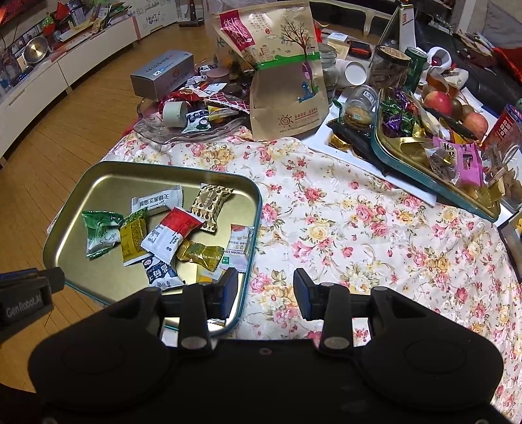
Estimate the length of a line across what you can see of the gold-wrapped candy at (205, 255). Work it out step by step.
True size ≈ 5.3 cm
Edges: (179, 246), (220, 260)
Apparent size = √((220 - 179)² + (260 - 246)²) = 43 px
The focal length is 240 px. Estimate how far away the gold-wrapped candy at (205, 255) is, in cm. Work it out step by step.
Distance from the camera = focal length × true size / apparent size = 240 × 5.3 / 43 = 29.6 cm
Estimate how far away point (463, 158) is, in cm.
29.2
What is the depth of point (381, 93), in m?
0.369
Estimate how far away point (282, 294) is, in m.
0.270
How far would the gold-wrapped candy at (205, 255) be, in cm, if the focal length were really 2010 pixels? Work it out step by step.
Distance from the camera = focal length × true size / apparent size = 2010 × 5.3 / 43 = 247.7 cm
